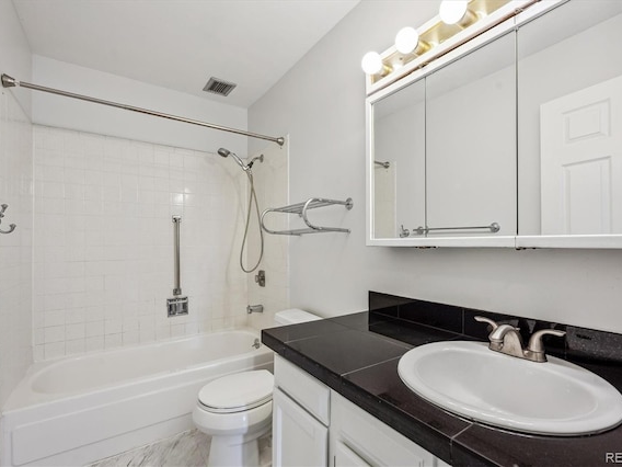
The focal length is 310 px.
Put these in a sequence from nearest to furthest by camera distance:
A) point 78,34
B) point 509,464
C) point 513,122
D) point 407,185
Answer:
point 509,464
point 513,122
point 407,185
point 78,34

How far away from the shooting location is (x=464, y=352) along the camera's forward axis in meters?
0.92

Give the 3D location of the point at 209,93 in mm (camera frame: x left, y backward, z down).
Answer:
(866, -2721, -1202)

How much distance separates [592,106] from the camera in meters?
0.78

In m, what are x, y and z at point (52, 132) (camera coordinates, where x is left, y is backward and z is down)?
(1.79, -2.25, -0.70)

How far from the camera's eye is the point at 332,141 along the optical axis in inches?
72.1

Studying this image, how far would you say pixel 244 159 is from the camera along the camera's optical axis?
9.89 feet

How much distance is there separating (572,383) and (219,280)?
2.61 m

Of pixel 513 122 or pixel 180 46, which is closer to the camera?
pixel 513 122

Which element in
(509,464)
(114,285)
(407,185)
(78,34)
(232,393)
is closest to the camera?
(509,464)

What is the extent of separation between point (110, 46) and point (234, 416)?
2.36 m

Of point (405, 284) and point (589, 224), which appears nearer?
point (589, 224)

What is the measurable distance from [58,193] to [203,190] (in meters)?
0.98

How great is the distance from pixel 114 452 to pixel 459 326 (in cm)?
192

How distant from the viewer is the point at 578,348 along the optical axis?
825mm

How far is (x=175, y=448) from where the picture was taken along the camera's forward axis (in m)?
1.81

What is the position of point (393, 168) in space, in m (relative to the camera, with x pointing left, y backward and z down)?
(-0.37, -1.38, -0.29)

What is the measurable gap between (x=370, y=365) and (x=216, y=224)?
2294 mm

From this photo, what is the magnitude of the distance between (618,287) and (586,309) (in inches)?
3.8

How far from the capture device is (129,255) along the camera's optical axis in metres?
2.49

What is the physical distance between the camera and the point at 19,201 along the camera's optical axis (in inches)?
74.5

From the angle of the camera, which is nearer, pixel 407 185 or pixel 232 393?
pixel 407 185

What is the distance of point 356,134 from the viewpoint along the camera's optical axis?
64.9 inches
